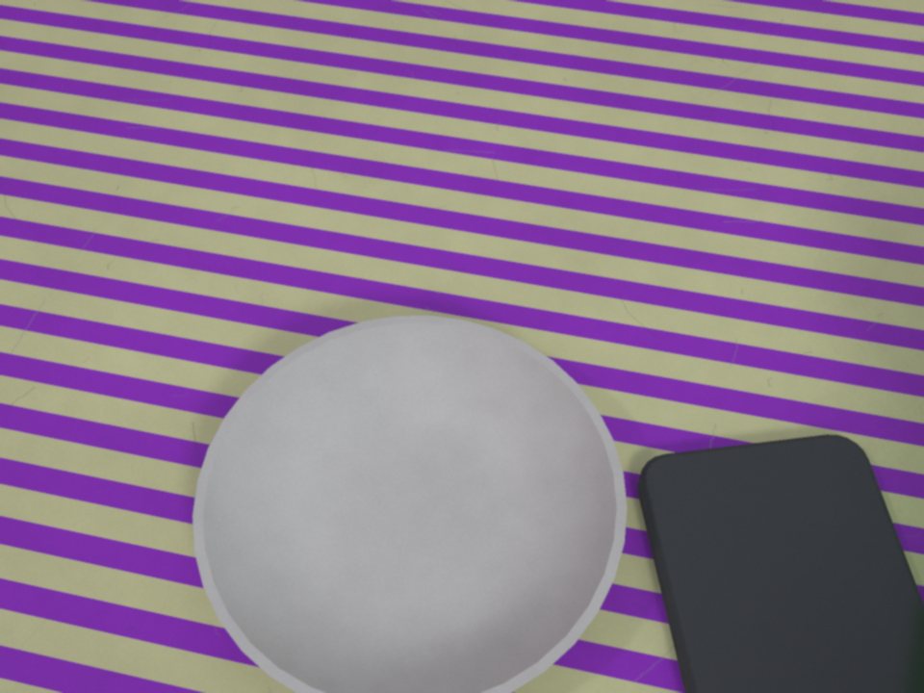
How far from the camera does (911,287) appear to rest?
0.361 meters

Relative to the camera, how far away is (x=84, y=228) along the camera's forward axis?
0.382 meters

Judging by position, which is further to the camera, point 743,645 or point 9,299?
point 9,299

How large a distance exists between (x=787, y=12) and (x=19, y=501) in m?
0.367

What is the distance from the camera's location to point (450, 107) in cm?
41.3

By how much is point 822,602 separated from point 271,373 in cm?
18.0

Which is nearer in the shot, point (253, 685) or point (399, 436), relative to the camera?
point (253, 685)

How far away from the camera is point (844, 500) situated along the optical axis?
1.014 feet

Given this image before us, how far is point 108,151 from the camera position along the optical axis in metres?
0.403

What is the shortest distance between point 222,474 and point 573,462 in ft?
0.351

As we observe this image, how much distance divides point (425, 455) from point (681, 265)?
122mm

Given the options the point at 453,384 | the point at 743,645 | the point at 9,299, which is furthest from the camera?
the point at 9,299

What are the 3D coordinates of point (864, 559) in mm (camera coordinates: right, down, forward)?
(120, 64, 299)

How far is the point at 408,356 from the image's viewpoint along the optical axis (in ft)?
1.084

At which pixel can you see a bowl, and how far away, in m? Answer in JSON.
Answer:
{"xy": [409, 512], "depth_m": 0.313}

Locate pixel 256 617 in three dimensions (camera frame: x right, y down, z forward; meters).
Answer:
(-0.058, 0.076, 0.283)

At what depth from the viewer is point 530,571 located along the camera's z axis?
0.301 m

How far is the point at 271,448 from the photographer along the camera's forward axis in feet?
1.039
